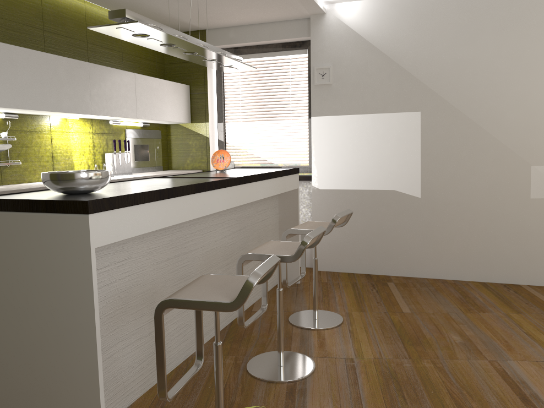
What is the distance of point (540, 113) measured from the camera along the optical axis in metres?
4.40

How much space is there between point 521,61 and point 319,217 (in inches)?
94.2

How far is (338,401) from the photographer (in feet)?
8.40

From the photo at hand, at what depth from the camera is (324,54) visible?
4.99 m

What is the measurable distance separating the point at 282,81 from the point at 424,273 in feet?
8.45

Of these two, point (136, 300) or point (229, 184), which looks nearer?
point (136, 300)

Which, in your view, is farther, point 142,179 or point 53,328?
point 142,179

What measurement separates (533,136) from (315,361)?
2988mm

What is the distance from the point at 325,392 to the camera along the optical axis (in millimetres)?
2661

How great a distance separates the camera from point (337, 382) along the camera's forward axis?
9.09 feet

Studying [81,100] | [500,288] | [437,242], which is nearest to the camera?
[81,100]

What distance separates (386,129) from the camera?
4868mm

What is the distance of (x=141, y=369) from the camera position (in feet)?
8.70

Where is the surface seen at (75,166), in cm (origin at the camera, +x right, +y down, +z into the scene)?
(-177, -34, 440)

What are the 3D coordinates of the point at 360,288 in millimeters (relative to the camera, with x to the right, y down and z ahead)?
(832, 793, 4597)

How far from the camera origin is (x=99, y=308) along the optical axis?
7.61ft

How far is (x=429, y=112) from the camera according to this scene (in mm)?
4713

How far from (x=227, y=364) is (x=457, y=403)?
133 centimetres

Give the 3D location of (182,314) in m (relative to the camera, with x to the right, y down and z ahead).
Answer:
(-0.56, 0.69, 3.06)

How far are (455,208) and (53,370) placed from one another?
12.6 ft

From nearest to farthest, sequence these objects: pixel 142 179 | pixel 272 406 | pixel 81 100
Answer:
1. pixel 272 406
2. pixel 142 179
3. pixel 81 100

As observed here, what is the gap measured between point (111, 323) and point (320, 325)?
171 cm
